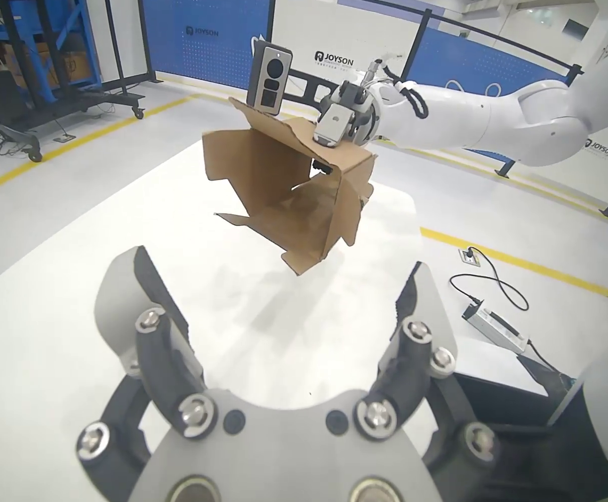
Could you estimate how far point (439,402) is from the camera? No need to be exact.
Around 0.07 m
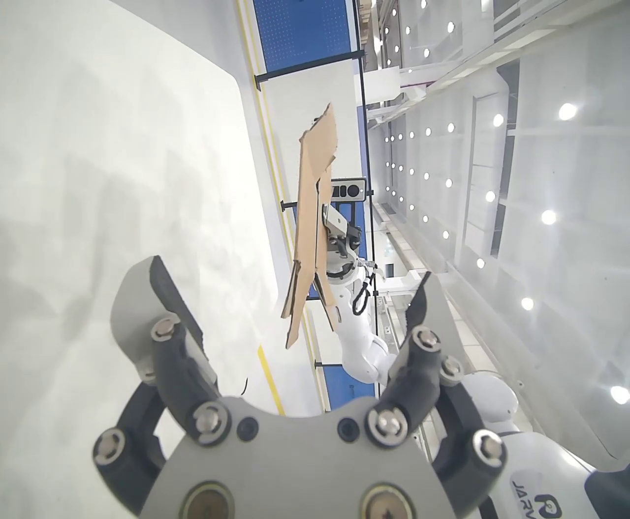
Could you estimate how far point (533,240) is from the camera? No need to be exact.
Around 3.75 m
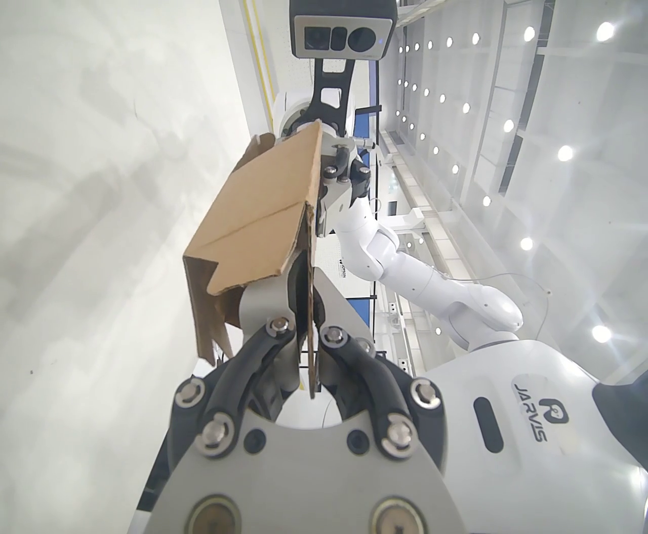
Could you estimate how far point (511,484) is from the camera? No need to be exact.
Around 0.26 m
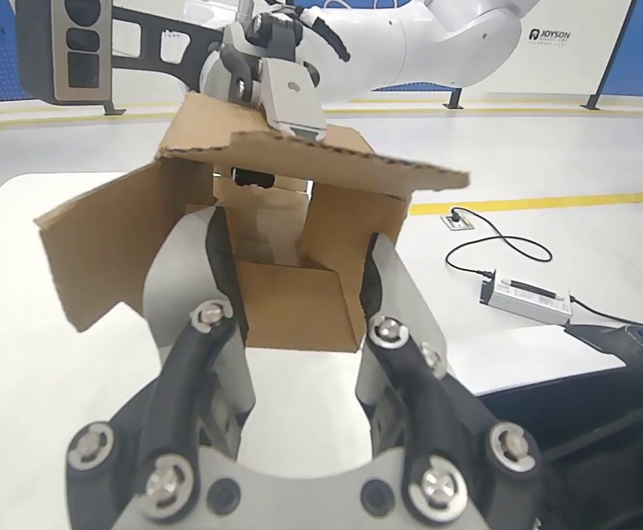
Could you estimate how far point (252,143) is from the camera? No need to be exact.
Around 0.08 m
